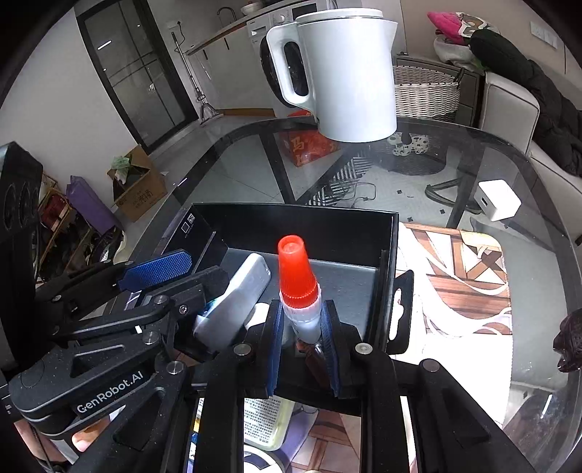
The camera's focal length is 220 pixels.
Operator: What depth does the camera see the slab at [236, 301] at (millimetres)? Reply in plain English.
Robot: Looks like 160 mm.
Operator: If I'm looking through this camera, how far away is the orange cap at [297, 277] (millimetres)? Reply in plain English.
Robot: It's roughly 93 mm from the lens.
Operator: Camera distance of the box at [291, 221] (millimetres)? Reply in plain English.
Robot: Roughly 170 mm from the viewpoint.
Operator: Compare the point at [209, 230] with the point at [469, 350]: which one is closer to the camera? Reply in plain English.
Robot: Should be the point at [469, 350].
